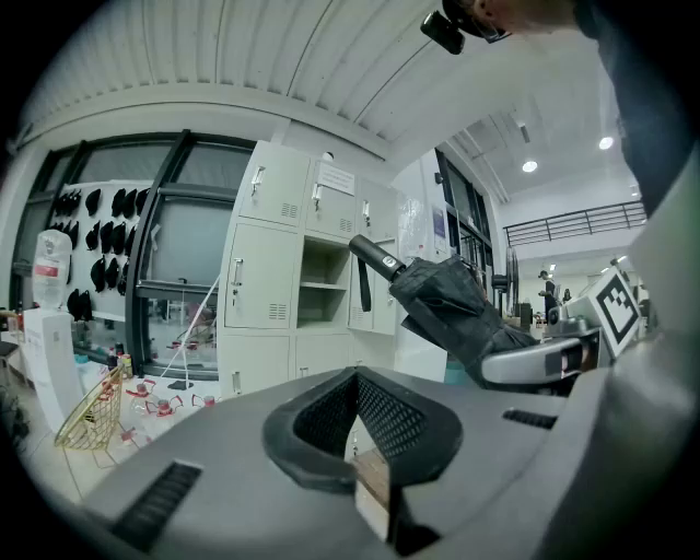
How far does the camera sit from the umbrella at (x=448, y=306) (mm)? 151 mm
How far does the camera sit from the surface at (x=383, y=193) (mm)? 996 mm
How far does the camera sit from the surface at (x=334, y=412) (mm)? 77 mm
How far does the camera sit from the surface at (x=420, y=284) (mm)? 160 mm
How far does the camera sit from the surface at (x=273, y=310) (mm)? 627 mm
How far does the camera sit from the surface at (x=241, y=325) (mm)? 559 mm
